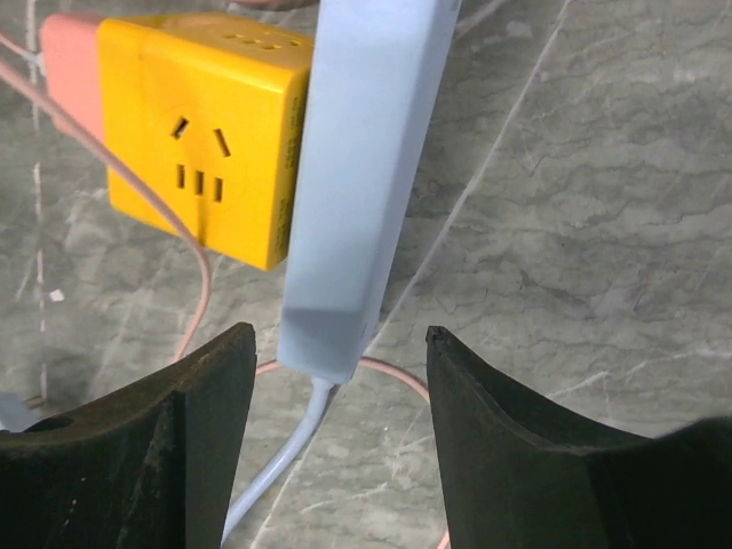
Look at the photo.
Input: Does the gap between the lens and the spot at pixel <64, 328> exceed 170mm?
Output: yes
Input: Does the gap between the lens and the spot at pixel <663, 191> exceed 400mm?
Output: no
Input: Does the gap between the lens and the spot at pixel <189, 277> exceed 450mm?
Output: no
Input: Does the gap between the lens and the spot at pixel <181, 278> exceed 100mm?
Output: yes
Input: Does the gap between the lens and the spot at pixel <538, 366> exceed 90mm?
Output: yes
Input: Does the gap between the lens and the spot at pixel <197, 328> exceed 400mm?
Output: no
